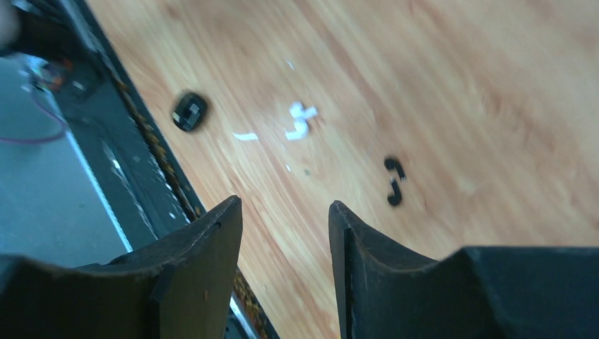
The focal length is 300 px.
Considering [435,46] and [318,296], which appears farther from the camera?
[318,296]

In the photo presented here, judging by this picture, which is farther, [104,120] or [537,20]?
[104,120]

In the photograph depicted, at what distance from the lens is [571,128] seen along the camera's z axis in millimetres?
286

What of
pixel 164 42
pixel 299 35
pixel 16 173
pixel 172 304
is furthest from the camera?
pixel 16 173

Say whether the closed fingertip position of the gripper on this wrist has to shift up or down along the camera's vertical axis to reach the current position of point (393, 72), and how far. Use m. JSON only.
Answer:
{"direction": "up", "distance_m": 0.124}

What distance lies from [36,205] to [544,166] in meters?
0.754

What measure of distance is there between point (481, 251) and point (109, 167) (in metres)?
0.543

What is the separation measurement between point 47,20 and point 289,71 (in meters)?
0.389

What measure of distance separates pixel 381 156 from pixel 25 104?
0.617 m

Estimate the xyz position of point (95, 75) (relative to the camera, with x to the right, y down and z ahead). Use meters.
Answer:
(-0.313, -0.144, 0.468)

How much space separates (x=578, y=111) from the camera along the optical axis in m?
0.284

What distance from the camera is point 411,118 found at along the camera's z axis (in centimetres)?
33.2

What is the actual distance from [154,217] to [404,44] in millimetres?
411

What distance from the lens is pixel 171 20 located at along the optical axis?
427 millimetres

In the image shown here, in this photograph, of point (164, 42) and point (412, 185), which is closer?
point (412, 185)

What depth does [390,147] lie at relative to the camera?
34.1 centimetres

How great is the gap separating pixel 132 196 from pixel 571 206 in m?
0.544

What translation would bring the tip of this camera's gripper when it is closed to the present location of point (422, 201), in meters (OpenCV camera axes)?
(0.144, 0.019, 0.184)

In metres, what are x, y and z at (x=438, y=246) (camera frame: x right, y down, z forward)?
(0.155, 0.086, 0.330)

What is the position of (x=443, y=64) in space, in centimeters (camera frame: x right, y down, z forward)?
(15.6, -10.9, 31.8)

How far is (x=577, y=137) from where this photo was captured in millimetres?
285

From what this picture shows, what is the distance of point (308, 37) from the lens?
364mm

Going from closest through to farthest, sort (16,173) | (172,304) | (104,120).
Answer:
(172,304)
(104,120)
(16,173)

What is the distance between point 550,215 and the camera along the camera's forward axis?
295 mm

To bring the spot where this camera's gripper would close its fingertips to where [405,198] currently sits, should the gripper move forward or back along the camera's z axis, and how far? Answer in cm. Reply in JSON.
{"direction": "forward", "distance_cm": 18.9}

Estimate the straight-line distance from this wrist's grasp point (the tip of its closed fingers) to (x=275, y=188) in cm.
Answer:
24.0

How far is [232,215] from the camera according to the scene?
12.5 cm
